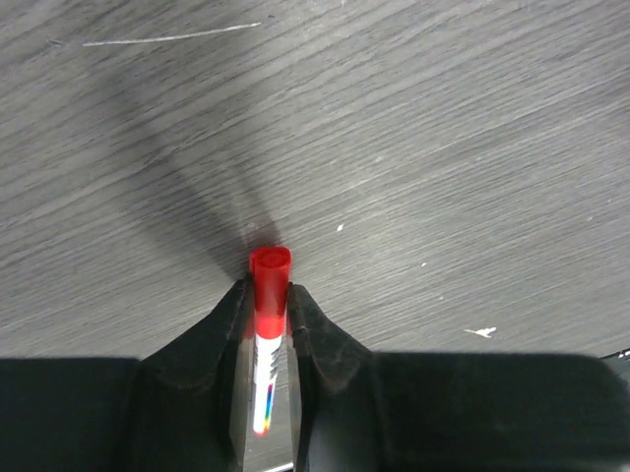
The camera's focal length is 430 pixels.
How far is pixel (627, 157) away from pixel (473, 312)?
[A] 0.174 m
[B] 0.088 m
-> B
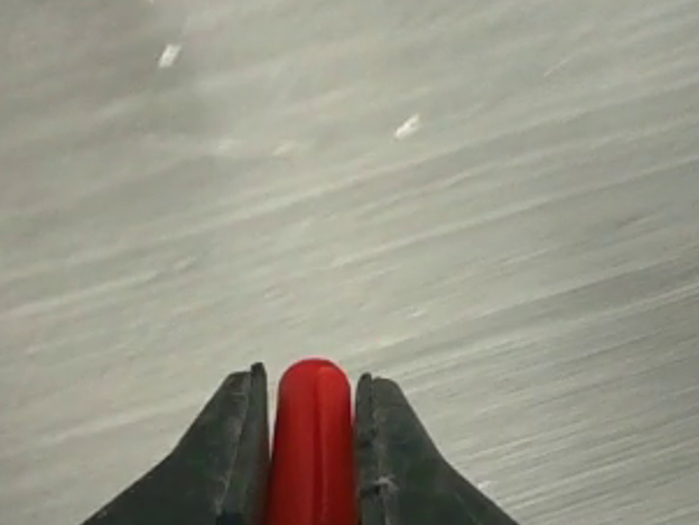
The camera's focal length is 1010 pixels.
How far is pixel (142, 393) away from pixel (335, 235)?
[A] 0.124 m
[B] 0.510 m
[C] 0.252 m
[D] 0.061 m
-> D
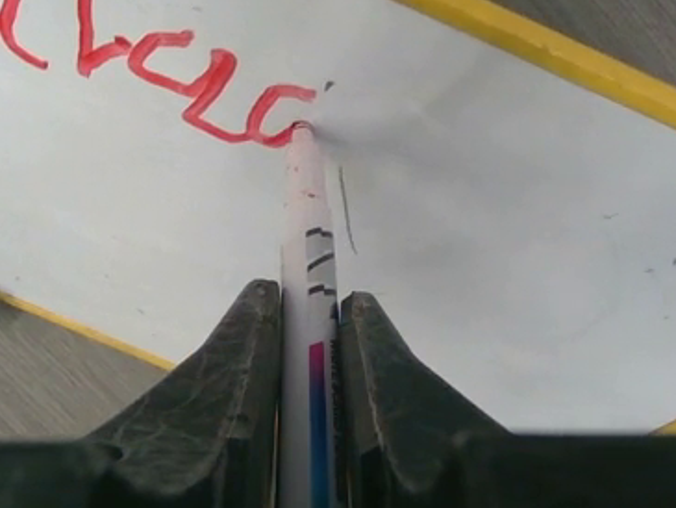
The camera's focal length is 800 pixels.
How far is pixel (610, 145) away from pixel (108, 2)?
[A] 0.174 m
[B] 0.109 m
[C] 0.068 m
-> B
